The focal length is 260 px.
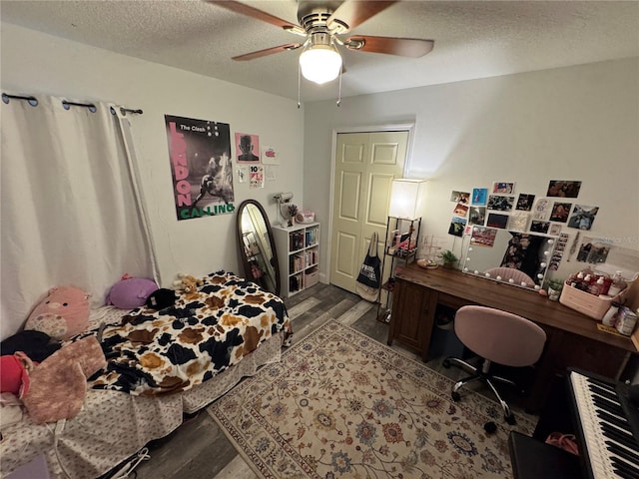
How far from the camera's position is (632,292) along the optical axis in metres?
1.64

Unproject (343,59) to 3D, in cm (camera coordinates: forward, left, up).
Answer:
(175, -17, 122)

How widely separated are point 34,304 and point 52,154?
97 centimetres

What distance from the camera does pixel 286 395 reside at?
1.86 meters

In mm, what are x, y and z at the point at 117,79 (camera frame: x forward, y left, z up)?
(1832, 1433, 1136)

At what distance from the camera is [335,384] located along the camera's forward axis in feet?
6.44

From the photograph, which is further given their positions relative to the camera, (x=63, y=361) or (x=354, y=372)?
(x=354, y=372)

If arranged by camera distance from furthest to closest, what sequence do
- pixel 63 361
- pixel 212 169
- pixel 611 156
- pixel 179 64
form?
1. pixel 212 169
2. pixel 179 64
3. pixel 611 156
4. pixel 63 361

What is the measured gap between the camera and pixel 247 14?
98 centimetres

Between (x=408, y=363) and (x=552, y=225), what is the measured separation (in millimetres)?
1544

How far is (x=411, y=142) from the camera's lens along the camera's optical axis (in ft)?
8.12

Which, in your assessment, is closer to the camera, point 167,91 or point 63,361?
point 63,361

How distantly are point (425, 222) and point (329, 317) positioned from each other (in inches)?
55.4

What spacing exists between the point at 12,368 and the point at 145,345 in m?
0.55

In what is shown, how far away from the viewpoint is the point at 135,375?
1.44 meters

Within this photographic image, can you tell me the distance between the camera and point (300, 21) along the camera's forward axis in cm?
116

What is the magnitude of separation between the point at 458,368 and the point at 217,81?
3279 millimetres

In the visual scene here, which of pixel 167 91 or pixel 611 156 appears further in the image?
pixel 167 91

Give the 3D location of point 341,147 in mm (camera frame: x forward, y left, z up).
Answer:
(2977, -259, 1063)

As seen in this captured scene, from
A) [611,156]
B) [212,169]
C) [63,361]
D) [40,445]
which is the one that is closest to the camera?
[40,445]

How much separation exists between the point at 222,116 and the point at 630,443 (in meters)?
3.19

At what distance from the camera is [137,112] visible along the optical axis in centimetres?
192

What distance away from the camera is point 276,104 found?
114 inches
